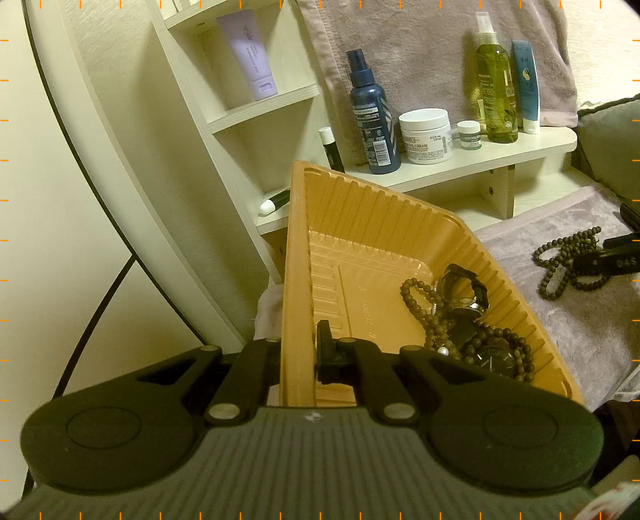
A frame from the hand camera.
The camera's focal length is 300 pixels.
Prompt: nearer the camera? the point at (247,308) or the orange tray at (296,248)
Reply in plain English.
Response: The orange tray at (296,248), by the look of it.

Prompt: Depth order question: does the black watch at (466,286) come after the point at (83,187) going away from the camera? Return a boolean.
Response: False

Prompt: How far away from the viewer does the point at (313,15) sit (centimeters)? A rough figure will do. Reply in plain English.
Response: That's 26 cm.

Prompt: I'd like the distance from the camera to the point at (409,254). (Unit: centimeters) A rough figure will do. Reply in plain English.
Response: I'd say 33 cm.

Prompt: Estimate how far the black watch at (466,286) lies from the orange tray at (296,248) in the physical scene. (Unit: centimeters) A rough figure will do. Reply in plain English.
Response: Around 19 cm, point to point.

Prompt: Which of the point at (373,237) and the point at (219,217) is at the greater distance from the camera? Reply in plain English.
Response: The point at (219,217) is further away.

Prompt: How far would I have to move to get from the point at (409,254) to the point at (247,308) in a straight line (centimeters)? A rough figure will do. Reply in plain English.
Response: Roughly 34 cm.

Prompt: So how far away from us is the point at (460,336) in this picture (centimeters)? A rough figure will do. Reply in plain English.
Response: Somewhere near 21 cm.

